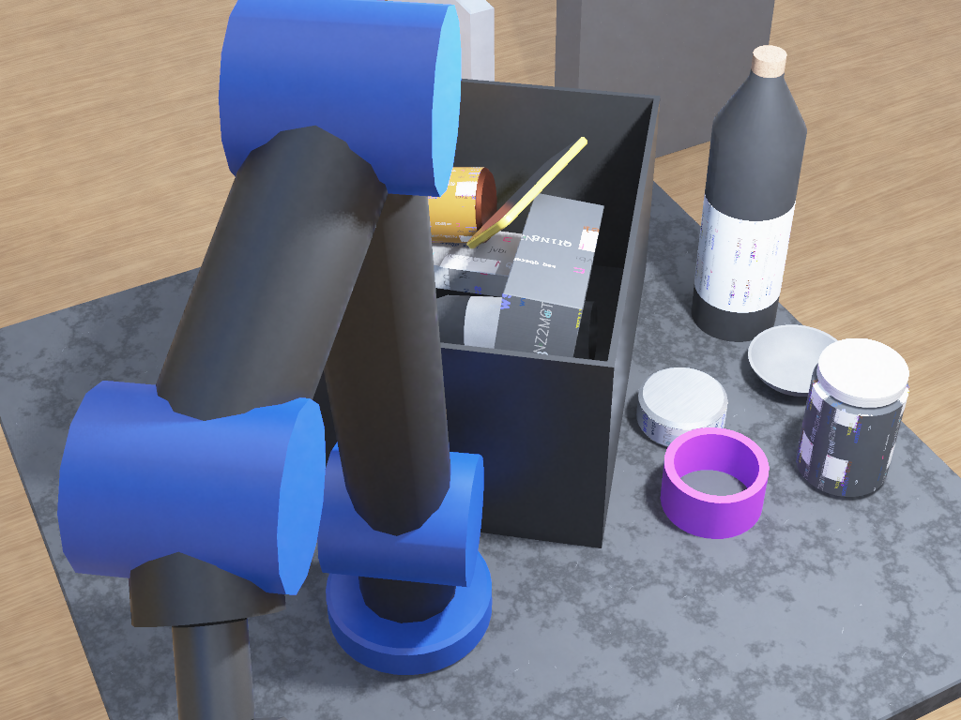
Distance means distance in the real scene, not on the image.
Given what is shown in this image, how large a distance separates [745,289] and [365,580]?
0.51 metres

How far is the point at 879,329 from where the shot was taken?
2.54 m

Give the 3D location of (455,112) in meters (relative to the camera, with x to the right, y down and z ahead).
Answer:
(-0.015, -0.144, 0.837)

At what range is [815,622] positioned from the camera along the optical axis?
3.979 feet

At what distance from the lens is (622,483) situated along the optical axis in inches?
52.45

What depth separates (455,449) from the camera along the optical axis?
1223mm

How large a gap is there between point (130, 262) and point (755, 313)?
5.153 feet

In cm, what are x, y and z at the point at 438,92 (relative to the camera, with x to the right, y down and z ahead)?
(-2.2, -14.3, 76.6)

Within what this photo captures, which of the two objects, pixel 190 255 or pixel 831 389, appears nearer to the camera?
pixel 831 389

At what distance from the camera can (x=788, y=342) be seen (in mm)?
1454

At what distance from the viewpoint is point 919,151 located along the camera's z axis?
2940 mm

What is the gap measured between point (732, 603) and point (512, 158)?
0.53 meters

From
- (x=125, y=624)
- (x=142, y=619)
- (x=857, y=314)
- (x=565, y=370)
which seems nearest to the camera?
(x=142, y=619)

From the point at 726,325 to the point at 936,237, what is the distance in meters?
1.42

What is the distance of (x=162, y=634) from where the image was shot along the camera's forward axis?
3.976 feet

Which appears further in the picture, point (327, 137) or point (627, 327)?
point (627, 327)

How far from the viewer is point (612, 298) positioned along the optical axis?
1523mm

